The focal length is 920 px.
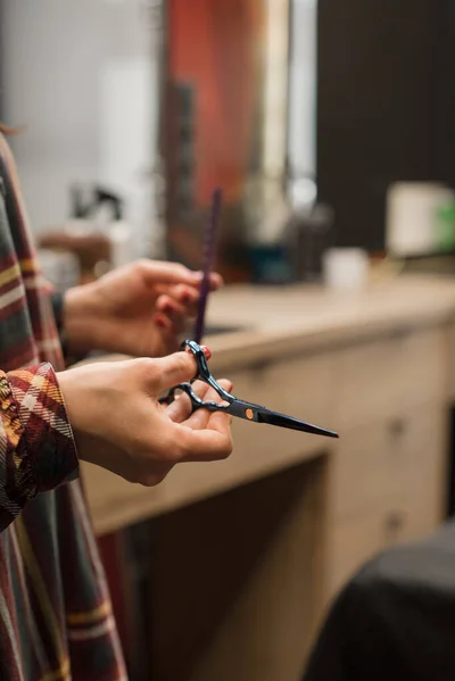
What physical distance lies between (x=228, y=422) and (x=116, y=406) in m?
0.09

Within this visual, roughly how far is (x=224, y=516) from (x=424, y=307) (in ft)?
2.12

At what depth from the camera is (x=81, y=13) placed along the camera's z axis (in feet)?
10.1

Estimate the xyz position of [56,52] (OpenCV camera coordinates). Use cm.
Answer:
(-59, -99, 315)

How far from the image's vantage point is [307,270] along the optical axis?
7.86 ft

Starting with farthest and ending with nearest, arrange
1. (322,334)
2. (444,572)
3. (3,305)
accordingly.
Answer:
(322,334) → (444,572) → (3,305)

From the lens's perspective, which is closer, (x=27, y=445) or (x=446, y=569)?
(x=27, y=445)

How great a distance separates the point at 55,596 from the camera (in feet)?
2.47

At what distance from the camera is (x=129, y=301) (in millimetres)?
990

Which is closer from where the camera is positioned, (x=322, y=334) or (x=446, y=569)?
(x=446, y=569)

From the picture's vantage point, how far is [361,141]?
2676mm

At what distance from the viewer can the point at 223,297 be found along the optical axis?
2.10m

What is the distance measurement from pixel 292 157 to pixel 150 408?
2.03 metres

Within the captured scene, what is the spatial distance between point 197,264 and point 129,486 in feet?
2.73

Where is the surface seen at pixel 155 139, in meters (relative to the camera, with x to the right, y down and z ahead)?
(-0.16, -0.45, 2.07)

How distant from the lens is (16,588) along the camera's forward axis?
716 mm

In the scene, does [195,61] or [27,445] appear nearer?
[27,445]

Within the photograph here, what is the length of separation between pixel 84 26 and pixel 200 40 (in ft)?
3.63

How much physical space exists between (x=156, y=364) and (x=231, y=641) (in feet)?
4.42

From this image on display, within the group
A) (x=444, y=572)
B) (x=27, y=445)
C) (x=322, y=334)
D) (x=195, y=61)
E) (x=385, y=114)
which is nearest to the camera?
(x=27, y=445)

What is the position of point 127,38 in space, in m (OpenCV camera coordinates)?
(-0.33, -0.99, 3.01)

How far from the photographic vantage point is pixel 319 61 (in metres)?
2.57

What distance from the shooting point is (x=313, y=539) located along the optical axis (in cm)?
174
